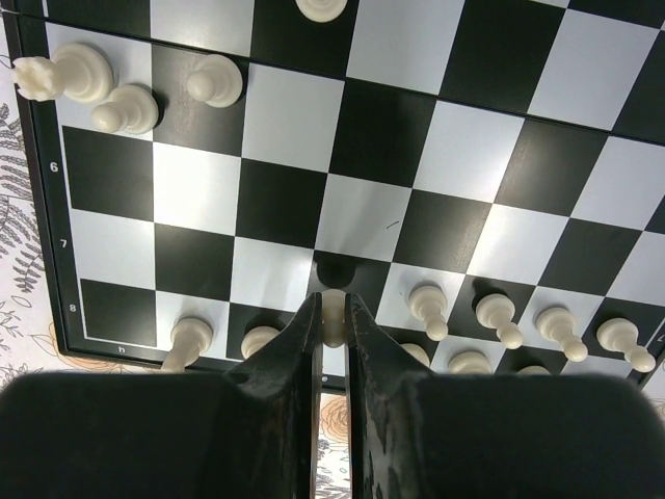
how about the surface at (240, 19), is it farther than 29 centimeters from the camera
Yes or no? no
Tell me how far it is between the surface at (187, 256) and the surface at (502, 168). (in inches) 5
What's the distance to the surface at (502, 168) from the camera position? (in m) 0.15
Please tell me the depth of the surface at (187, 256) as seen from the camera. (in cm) 16
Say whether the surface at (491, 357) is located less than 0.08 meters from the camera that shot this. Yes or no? no
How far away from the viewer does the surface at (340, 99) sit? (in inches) 5
